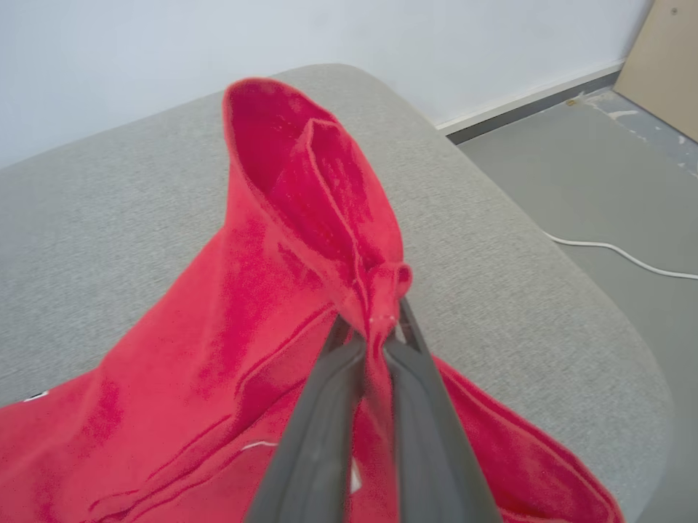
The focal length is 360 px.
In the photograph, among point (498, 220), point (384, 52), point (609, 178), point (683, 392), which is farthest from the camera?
point (609, 178)

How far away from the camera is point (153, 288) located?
24.2 centimetres

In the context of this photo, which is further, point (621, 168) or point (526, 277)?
point (621, 168)

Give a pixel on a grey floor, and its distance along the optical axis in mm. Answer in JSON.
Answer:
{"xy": [648, 217], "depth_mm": 651}

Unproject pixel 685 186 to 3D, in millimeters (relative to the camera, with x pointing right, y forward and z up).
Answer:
(729, 692, 168)

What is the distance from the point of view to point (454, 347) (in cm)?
21.0

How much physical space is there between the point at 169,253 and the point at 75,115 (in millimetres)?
390

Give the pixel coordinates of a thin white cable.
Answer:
(676, 274)

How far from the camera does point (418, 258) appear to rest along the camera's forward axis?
0.814 feet

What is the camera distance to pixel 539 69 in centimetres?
77.0

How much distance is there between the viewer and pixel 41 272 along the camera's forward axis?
0.845 ft

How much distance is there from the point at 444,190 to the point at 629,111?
3.060ft

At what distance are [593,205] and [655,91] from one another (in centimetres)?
43.8

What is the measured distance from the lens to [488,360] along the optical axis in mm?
206

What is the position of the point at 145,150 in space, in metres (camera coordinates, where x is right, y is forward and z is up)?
(-0.180, 0.341, 0.098)

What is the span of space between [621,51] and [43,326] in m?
1.201

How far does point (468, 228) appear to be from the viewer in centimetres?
26.7

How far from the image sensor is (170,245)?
0.264 meters

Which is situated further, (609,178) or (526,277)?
(609,178)
